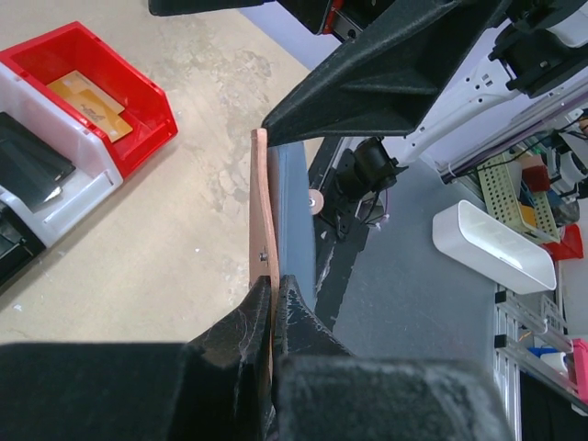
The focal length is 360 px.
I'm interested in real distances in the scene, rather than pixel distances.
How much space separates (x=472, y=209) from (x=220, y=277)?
58.4cm

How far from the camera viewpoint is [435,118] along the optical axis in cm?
52.9

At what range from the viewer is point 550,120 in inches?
28.77

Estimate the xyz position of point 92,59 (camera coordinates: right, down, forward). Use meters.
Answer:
(-0.288, -0.229, 0.493)

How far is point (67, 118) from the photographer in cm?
41.1

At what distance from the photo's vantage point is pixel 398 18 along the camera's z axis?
0.125 meters

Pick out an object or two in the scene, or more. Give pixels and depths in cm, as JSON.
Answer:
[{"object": "card holder", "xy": [261, 202], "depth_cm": 13.3}]

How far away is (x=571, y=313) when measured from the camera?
8.459ft

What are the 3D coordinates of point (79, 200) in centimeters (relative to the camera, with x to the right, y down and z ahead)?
(-25.9, -2.7, 41.8)

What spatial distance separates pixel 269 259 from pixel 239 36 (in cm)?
74.3

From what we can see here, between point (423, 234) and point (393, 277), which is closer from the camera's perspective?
point (393, 277)

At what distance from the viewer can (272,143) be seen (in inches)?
5.49

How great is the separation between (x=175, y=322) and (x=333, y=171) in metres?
0.414

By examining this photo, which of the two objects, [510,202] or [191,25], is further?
[510,202]

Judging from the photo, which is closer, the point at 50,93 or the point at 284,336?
the point at 284,336

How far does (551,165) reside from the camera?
4.213 feet

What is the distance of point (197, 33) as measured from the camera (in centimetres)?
68.1

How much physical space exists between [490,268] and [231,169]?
619mm
